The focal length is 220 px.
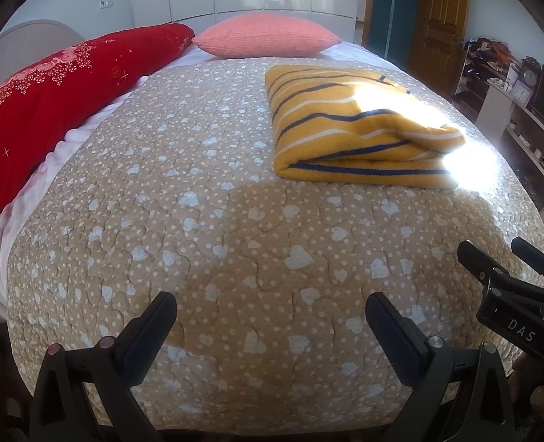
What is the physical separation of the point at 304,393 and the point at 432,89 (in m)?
2.995

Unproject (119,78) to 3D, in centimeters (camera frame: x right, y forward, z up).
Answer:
(-38.1, 37.9, 36.3)

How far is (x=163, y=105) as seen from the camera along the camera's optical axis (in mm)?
329

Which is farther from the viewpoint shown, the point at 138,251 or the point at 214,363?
the point at 138,251

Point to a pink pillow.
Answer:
(266, 34)

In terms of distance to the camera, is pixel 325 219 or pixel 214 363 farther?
pixel 325 219

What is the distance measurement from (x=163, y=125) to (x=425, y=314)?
0.371 meters

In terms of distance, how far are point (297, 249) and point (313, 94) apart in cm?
14.7

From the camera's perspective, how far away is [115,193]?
0.187m

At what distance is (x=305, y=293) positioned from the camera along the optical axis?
0.437 ft

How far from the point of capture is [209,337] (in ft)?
0.382

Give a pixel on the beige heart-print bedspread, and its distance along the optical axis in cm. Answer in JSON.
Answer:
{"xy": [219, 239], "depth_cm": 15.6}

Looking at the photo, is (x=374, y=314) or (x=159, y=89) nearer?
(x=374, y=314)

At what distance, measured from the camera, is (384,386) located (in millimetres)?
98

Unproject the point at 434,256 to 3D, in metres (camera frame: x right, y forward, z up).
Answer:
(0.133, 0.146, -0.028)

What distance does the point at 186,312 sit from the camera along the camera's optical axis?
0.404ft

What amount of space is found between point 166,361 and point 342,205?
6.68 inches

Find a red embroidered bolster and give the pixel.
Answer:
(55,93)

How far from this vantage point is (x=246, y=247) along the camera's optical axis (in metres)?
0.152

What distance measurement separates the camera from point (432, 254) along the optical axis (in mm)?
147
